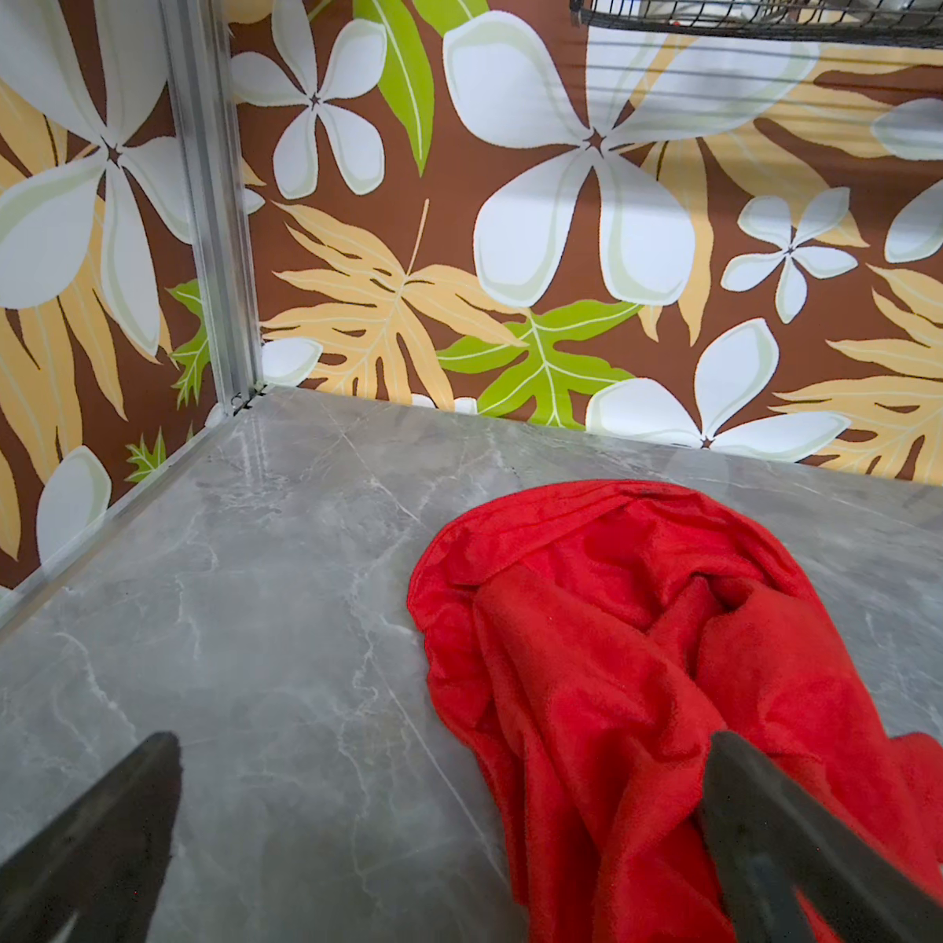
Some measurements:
How far from the tips of my gripper is the red cloth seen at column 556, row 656 in cm? Tell me briefly.
The fingertips are 11.9 cm from the red cloth.
